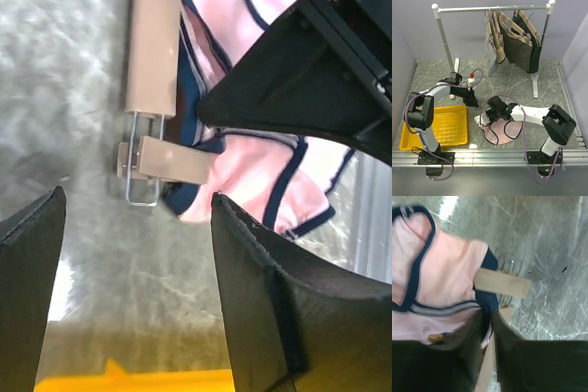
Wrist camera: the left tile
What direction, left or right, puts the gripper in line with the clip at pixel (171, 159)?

Going by the photo, right.

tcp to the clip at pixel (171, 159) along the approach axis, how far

About 6.1 centimeters, forward only.

